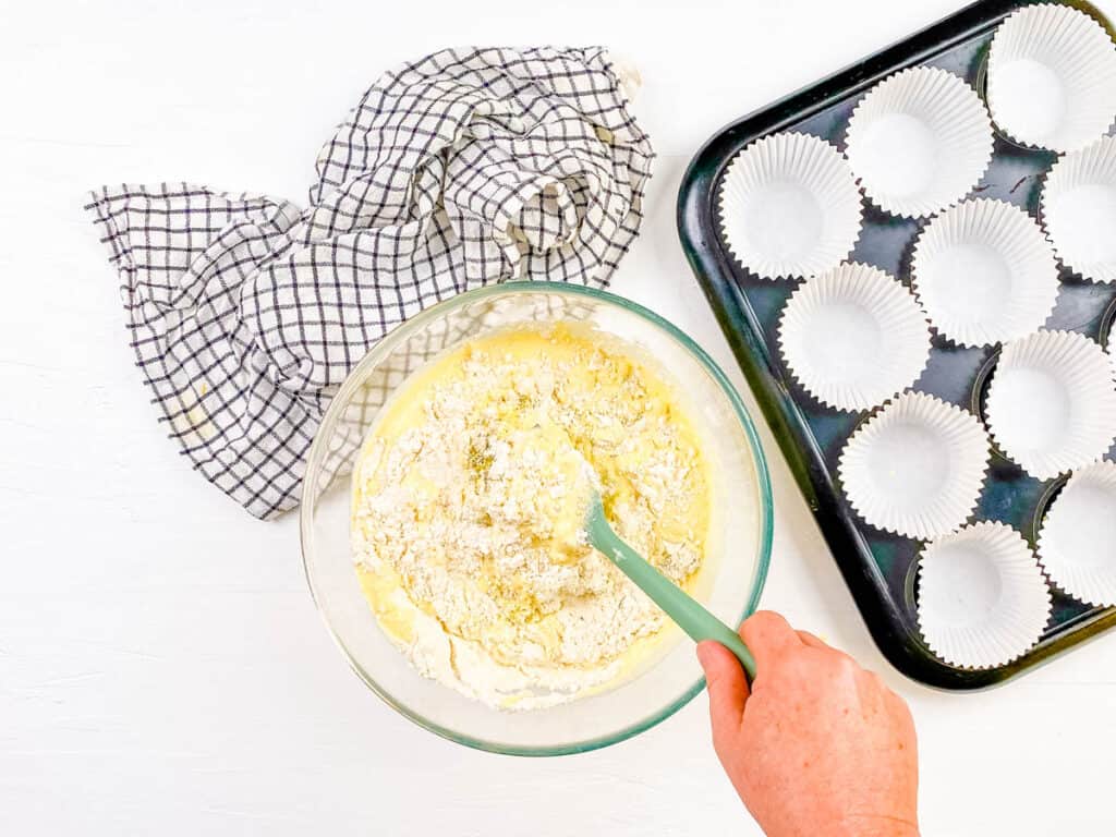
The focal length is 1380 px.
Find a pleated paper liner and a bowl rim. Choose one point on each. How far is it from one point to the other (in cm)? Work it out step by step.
Pleated paper liner: pixel (789, 206), depth ≈ 71.7 cm
Bowl rim: pixel (560, 290), depth ≈ 64.4 cm
Gap in the image plane ≈ 12.9 cm
Depth gap = 71.7 - 64.4 = 7.3 cm
Total distance = sqrt(gap in the image plane^2 + depth gap^2) = sqrt(12.9^2 + 7.3^2) = 14.8 cm
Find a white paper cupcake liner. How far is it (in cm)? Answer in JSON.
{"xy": [853, 337], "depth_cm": 71.7}
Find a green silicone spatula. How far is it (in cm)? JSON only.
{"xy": [663, 587], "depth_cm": 59.3}
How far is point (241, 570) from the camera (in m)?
0.727
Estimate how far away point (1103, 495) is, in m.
0.718
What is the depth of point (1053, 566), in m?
0.705
